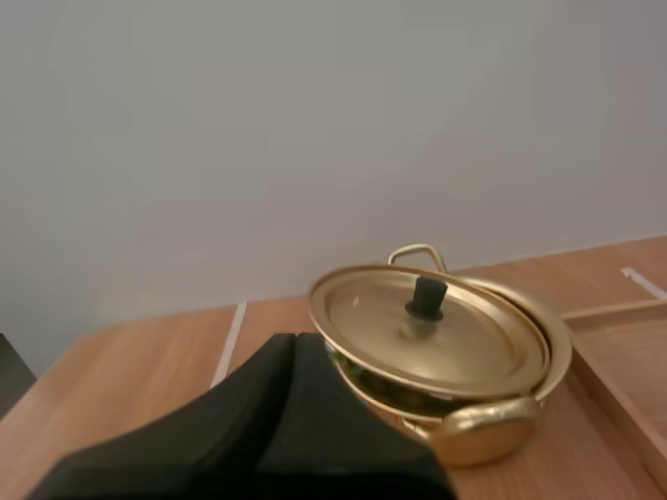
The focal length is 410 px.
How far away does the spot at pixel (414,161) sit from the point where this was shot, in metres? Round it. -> It's roughly 0.44 m from the lens.
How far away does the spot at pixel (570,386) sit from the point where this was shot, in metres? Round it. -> It's roughly 0.32 m from the lens.
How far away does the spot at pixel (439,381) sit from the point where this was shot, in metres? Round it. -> It's roughly 0.23 m from the lens.
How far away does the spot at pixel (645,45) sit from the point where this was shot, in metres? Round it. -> It's roughly 0.39 m from the lens.
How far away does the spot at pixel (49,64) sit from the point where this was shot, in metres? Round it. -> It's roughly 0.39 m from the lens.
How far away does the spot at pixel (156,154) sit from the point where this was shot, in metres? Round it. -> It's roughly 0.43 m from the lens.
